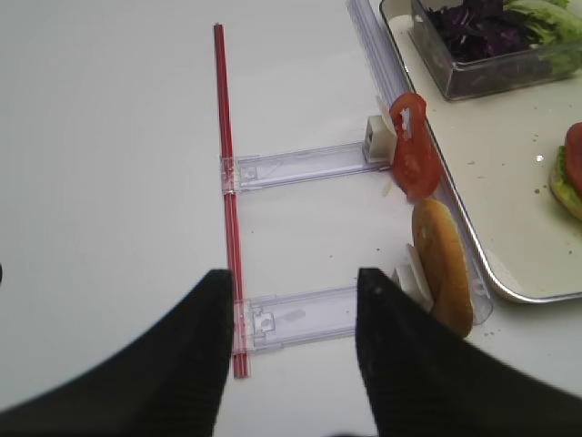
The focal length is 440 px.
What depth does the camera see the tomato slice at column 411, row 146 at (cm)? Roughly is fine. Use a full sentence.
From where the picture was taken, the tomato slice at column 411, row 146 is about 38 cm away.
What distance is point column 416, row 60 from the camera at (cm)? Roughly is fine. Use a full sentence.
From where the picture was taken, point column 416, row 60 is about 47 cm away.
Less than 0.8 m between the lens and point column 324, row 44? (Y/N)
Y
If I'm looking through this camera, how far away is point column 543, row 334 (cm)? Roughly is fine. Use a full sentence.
Measured from the camera, point column 543, row 334 is 31 cm away.
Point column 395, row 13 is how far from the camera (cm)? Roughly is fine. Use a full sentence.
From where the picture was taken, point column 395, row 13 is about 51 cm away.
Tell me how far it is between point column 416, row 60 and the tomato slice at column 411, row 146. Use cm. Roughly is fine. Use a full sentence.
The distance of point column 416, row 60 from the tomato slice at column 411, row 146 is about 14 cm.
